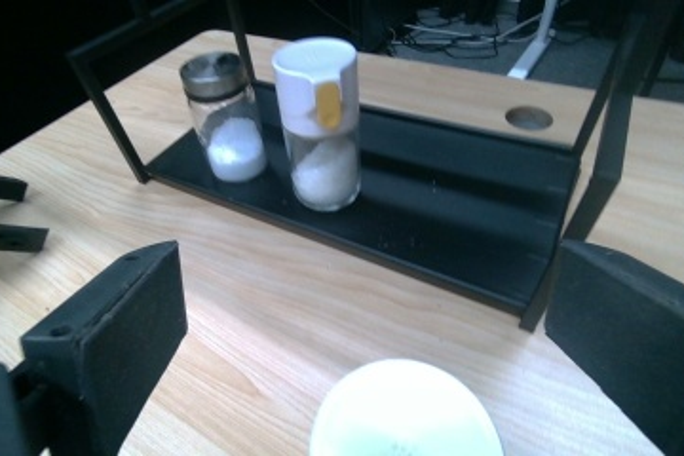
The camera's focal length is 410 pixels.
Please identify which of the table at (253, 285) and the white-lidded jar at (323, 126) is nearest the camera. the white-lidded jar
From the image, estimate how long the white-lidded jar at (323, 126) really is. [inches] 5.2 inches
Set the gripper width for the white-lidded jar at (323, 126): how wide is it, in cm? 5.4 centimeters
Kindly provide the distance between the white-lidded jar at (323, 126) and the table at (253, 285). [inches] 5.5 inches
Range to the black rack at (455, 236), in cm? 33.1 centimeters
